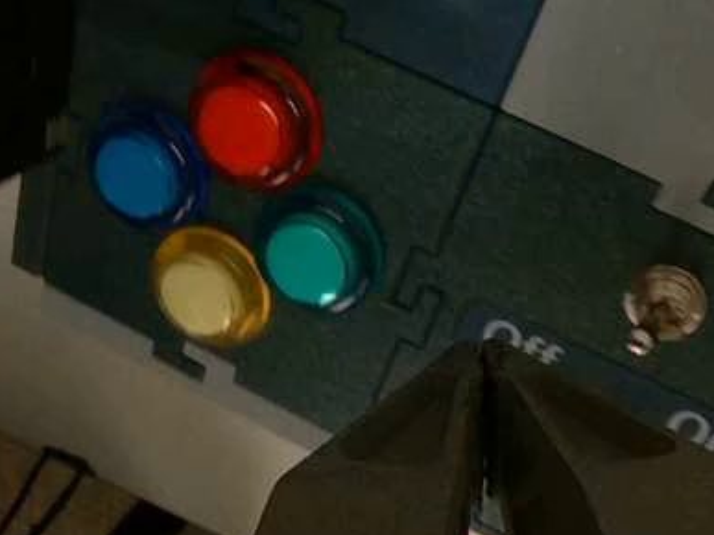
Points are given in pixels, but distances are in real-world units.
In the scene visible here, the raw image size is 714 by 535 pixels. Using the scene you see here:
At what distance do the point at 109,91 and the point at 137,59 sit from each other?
1.2 cm

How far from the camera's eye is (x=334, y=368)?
0.677 ft

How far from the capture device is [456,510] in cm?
7.9

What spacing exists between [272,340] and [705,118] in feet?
0.394

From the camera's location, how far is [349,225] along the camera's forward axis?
7.21 inches

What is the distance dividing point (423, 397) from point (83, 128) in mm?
134

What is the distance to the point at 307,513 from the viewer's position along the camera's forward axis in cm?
7.8

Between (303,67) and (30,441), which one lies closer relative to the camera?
(303,67)

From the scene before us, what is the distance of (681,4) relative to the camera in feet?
0.465

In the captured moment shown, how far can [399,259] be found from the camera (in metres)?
0.186

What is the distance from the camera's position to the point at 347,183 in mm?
184

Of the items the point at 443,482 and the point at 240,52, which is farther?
the point at 240,52

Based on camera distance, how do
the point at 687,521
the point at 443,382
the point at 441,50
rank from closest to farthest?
the point at 687,521 < the point at 443,382 < the point at 441,50

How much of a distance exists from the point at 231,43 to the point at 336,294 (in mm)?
63

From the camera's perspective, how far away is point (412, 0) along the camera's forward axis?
161 mm

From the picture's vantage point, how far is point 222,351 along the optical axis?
0.716 ft

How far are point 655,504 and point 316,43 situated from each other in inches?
5.00

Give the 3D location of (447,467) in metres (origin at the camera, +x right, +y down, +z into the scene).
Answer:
(0.010, 0.022, 0.088)

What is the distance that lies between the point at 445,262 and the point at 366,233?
20mm

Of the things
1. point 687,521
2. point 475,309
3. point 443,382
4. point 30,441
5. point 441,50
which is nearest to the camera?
point 687,521

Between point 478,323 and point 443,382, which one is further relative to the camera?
point 478,323

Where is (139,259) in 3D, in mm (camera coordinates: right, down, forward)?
(-58, -2, 216)

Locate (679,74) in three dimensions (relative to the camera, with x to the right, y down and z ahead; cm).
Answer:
(6.3, -3.8, 14.7)
